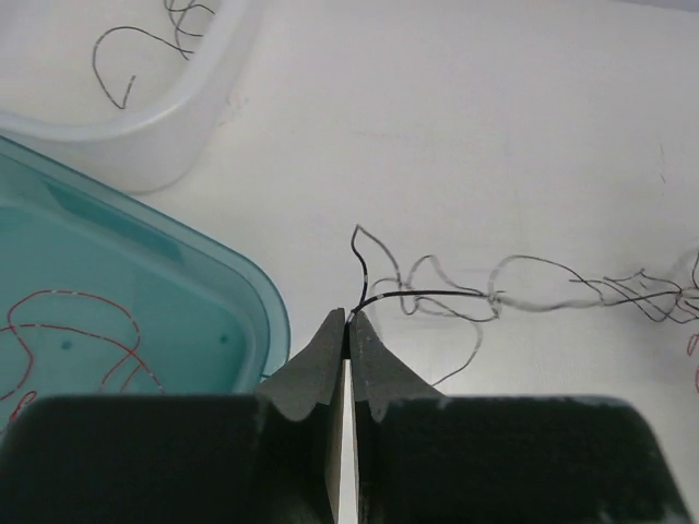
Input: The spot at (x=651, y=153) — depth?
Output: It's about 21.5 in away.
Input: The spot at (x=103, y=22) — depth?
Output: It's about 18.5 in away.
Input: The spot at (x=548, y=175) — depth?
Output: It's about 20.1 in away.
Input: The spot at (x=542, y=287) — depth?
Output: It's about 18.3 in away.
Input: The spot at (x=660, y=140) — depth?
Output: It's about 21.9 in away.
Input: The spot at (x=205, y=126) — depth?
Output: It's about 16.5 in away.
